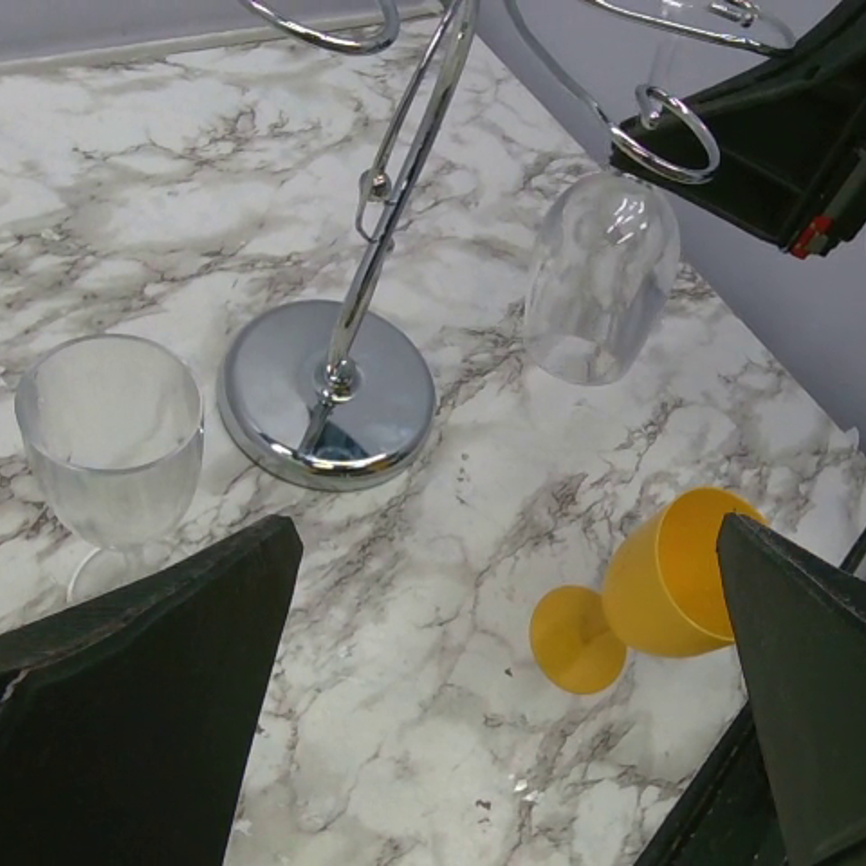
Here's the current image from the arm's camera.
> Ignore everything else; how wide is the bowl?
It measures about 0.065 m.
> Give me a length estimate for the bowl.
I'd put the bowl at 0.103 m.
